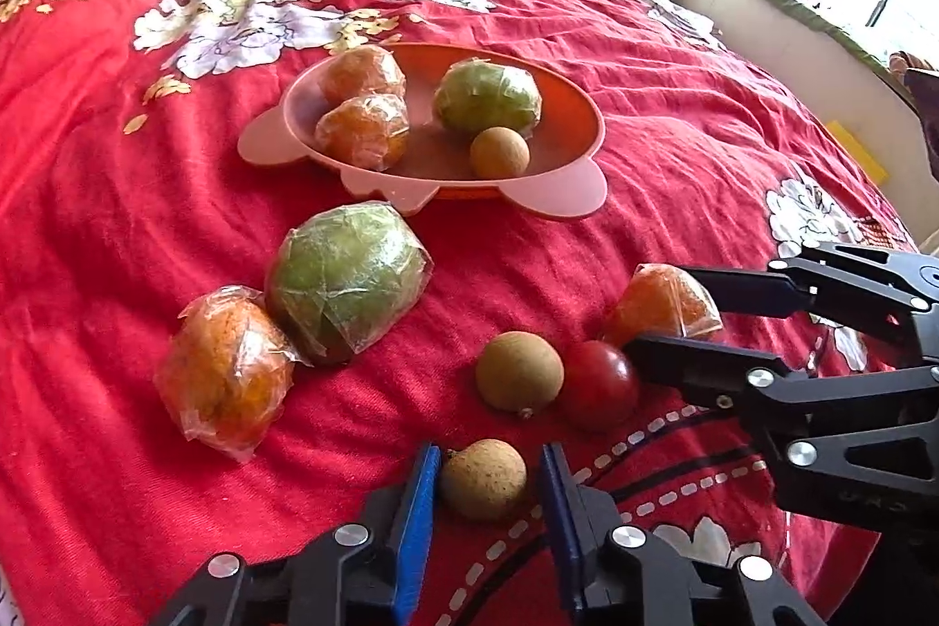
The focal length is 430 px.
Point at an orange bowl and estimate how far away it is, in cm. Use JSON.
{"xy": [596, 128], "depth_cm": 17.8}
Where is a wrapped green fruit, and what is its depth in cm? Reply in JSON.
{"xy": [347, 287], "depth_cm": 11.2}
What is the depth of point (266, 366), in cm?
10.0
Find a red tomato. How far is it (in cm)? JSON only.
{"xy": [599, 384], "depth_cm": 12.7}
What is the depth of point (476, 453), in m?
0.113
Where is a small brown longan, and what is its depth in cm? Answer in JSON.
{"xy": [485, 484], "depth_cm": 10.9}
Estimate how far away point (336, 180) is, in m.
0.157
